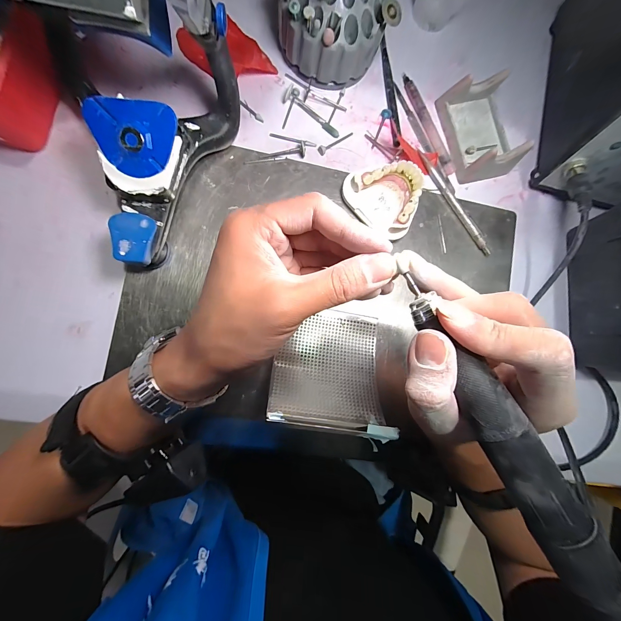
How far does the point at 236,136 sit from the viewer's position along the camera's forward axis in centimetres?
27.9

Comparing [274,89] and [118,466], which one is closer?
[118,466]

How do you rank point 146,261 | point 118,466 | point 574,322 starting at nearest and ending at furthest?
1. point 118,466
2. point 146,261
3. point 574,322

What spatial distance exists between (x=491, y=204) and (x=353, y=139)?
17.4 cm

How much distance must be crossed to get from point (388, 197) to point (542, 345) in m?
0.219

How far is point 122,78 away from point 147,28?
119 millimetres

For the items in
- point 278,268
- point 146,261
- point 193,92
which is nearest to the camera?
point 278,268

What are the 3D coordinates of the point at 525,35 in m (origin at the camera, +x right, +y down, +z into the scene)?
(0.267, -0.341, 0.340)

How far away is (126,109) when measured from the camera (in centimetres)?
20.6

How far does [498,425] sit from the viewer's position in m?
0.125

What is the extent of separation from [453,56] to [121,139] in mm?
371

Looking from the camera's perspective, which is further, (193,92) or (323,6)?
(193,92)

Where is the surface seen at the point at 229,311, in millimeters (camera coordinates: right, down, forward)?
(-41, 0, 137)

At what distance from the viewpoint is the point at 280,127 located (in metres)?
0.287

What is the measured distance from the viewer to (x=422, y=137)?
12.12 inches

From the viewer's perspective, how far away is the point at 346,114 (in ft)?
0.975

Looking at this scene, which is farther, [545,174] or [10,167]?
[545,174]

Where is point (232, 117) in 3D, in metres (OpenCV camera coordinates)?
(-0.074, -0.182, 0.258)

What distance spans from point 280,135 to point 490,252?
261 mm

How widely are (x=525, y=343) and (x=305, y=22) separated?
0.311 metres

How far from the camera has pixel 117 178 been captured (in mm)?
219

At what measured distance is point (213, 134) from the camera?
10.08 inches

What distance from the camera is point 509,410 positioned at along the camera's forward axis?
0.125 metres
